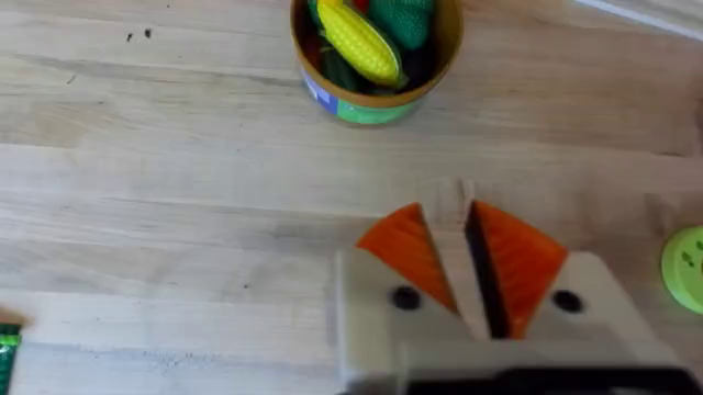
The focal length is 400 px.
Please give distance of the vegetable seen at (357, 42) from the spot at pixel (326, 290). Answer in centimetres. 22
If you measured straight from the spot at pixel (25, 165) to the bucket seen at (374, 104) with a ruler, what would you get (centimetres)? 34
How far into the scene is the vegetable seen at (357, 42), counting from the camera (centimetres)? 31
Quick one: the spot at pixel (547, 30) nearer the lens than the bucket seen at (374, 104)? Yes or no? no
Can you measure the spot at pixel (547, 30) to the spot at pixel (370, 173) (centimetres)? 25
